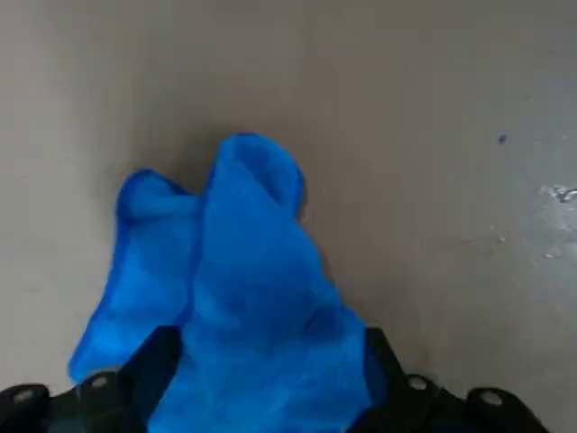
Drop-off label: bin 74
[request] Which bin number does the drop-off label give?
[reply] Bin 74
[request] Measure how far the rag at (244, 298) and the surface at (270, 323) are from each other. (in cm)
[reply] about 1.6 centimeters
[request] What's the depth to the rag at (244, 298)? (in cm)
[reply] about 14.4 centimeters
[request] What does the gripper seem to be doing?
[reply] It seems to be picking up or handling a piece of cloth.
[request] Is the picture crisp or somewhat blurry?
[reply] Somewhat blurry
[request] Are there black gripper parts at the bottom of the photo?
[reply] Yes, on both sides
